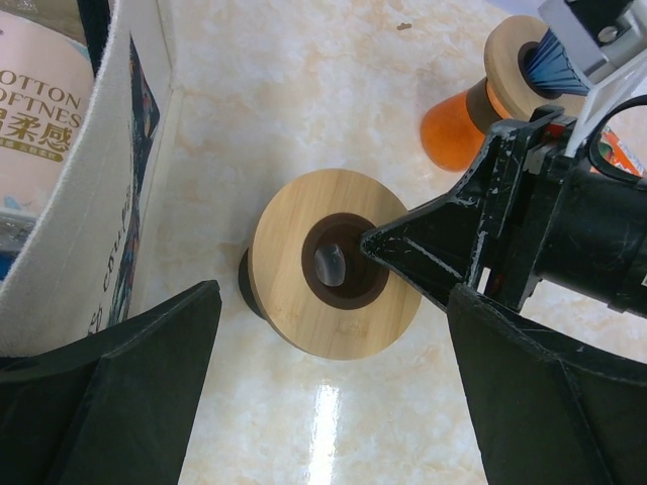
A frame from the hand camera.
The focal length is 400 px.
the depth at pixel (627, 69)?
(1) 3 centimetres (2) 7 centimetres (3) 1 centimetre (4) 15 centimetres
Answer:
(4)
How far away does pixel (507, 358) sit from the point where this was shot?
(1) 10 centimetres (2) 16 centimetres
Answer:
(1)
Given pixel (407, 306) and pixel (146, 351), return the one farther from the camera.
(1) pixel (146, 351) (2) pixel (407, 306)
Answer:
(2)
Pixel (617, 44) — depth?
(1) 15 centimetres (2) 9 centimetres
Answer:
(1)
